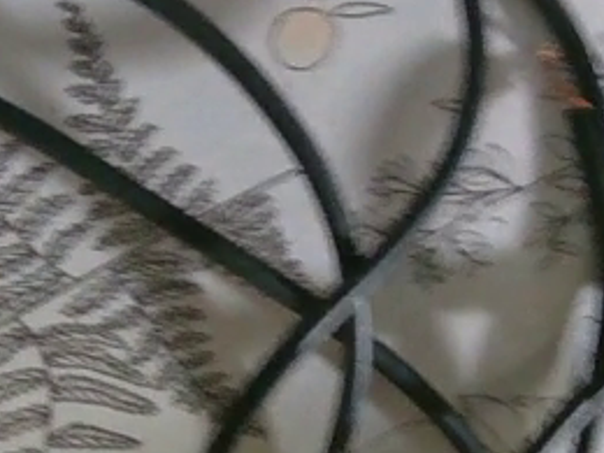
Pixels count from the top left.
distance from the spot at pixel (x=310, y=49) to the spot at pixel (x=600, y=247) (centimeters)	4.5
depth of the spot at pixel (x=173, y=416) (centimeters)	11.5
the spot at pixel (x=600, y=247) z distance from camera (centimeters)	11.9
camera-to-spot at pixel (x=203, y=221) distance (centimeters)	11.5
